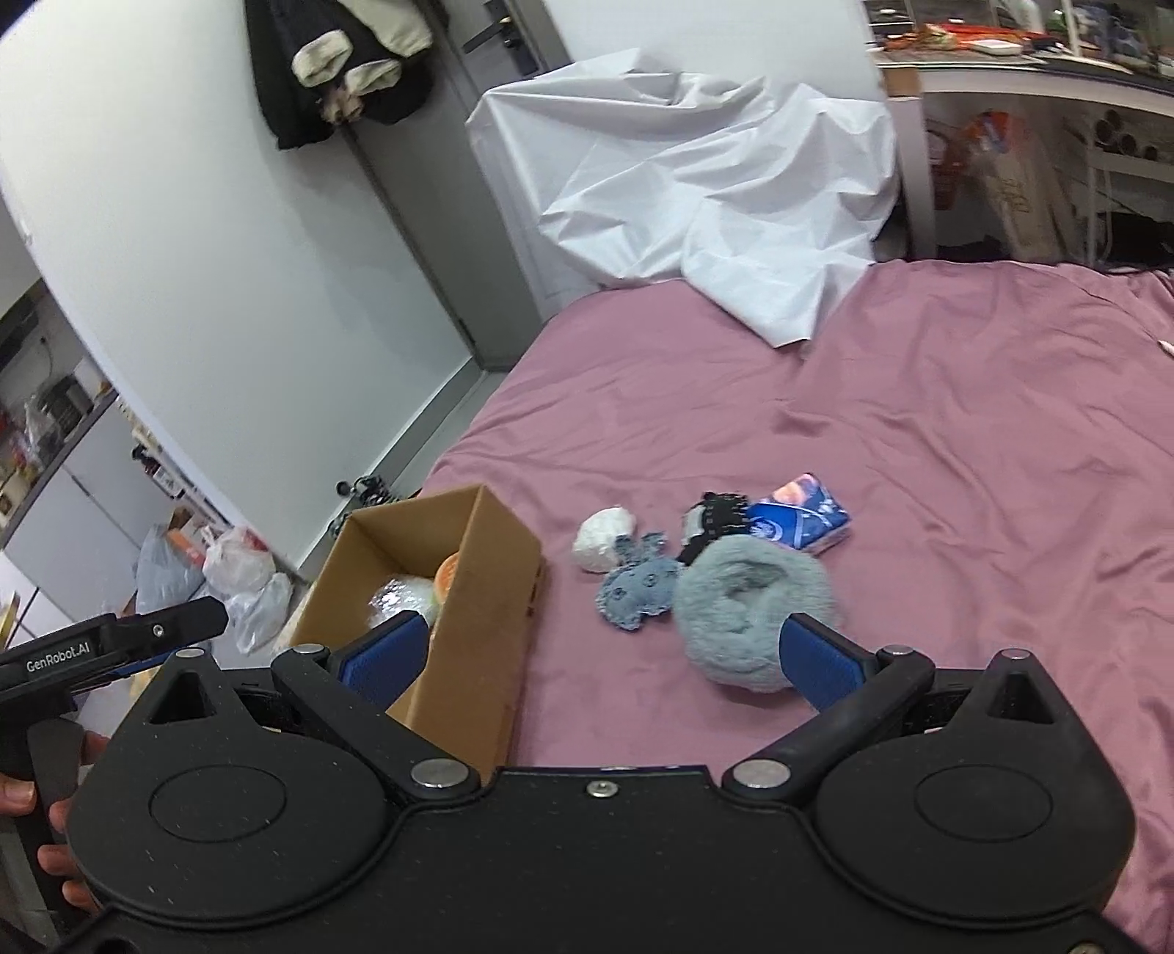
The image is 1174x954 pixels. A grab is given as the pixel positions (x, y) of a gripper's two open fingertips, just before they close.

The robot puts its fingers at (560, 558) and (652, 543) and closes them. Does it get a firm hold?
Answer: No

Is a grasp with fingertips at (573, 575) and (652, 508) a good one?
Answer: No

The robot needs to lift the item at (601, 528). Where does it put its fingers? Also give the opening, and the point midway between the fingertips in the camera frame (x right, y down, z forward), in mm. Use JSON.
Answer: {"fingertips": [[603, 586], [621, 501]], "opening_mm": 77, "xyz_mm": [8, 43, 406]}

